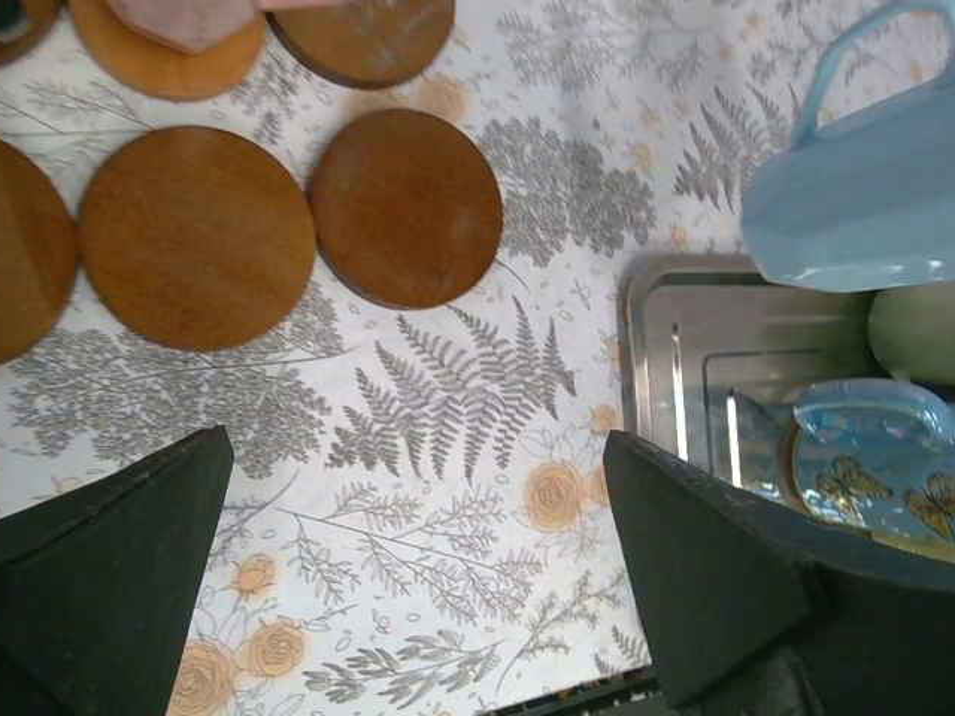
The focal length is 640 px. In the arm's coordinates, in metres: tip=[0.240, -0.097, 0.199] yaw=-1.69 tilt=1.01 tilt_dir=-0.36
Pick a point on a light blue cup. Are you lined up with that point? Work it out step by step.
Light blue cup: pixel (902, 200)
Going straight down, the gripper lands at: (286, 432)
Offset right in the picture ≈ 0.206 m
Offset up in the picture ≈ 0.092 m
Picture right, in the arm's axes = (cos(yaw), sin(yaw)) = (cos(-1.69), sin(-1.69)) = (-0.119, -0.993)
Picture up, in the arm's axes = (-sin(yaw), cos(yaw)) = (0.993, -0.119)
Move = offset right × picture right + offset up × picture up = 0.206 × (-0.119, -0.993) + 0.092 × (0.993, -0.119) = (0.067, -0.216) m
Goal = tip + move = (0.240, -0.097) + (0.067, -0.216) = (0.307, -0.313) m
Length of the move = √(0.067² + (-0.216)²) = 0.226 m
Lined up (within 0.02 m)? 0.226 ≥ 0.02, so no
